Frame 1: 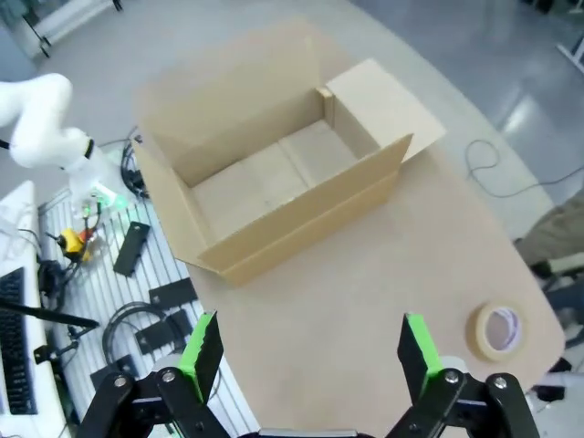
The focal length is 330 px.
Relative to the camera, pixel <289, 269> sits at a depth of 0.607 metres.
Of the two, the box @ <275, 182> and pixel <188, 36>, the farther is pixel <188, 36>.
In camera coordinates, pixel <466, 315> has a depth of 0.534 metres.
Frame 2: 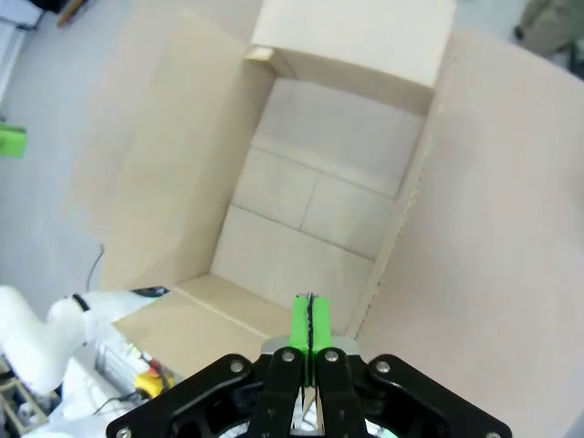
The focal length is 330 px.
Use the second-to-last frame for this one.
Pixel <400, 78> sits 1.898 metres from the camera.
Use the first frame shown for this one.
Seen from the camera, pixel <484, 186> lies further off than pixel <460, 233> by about 0.970 metres.
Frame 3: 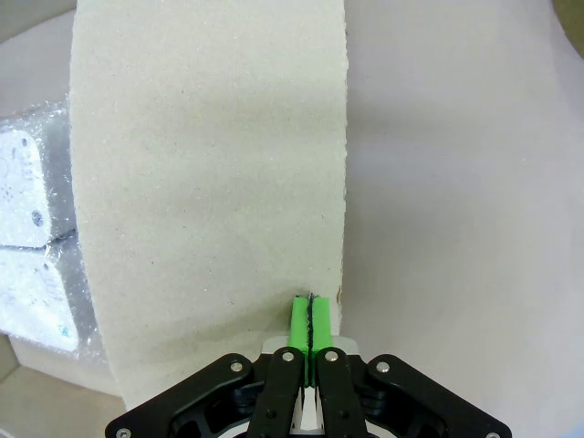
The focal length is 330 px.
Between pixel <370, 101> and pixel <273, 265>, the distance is 0.114 metres.
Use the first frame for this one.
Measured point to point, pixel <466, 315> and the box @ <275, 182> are 0.460 metres apart.
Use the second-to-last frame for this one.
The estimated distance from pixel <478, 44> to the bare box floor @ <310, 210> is 0.368 metres.
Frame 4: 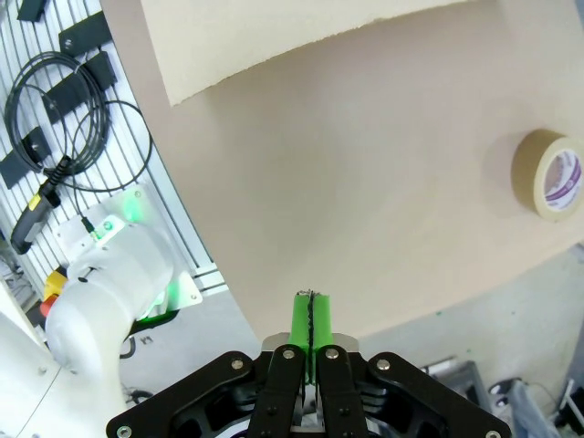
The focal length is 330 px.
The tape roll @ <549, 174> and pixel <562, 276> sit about 1.717 metres from each other.
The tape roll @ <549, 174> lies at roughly 0.326 metres from the camera.
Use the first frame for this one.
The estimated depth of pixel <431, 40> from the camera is 2.041 metres.
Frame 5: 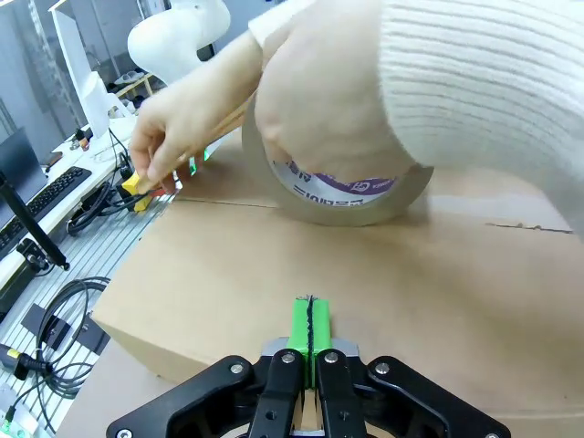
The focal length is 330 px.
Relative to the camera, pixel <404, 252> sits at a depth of 0.187 metres.
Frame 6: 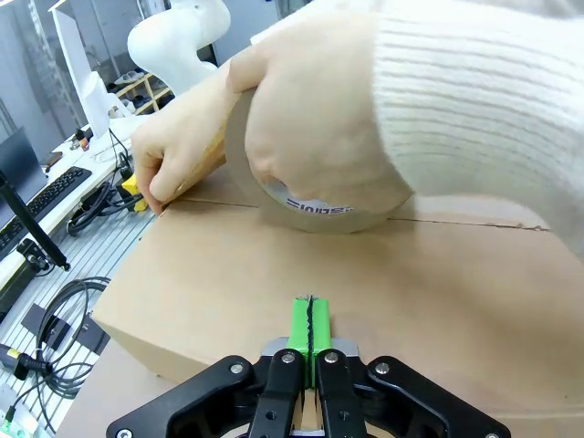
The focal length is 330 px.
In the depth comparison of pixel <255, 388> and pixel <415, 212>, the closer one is pixel <255, 388>.
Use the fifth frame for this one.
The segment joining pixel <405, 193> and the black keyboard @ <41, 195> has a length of 0.960 metres.
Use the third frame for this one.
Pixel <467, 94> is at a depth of 0.176 metres.
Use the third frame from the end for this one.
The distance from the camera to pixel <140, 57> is 0.301 metres.
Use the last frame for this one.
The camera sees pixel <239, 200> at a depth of 0.251 metres.
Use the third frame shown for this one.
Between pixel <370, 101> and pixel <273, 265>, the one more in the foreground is pixel <273, 265>.
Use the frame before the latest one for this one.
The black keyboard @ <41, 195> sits 0.744 metres from the camera.
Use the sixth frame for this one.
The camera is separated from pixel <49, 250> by 0.472 metres.
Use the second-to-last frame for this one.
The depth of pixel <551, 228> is 0.173 metres.
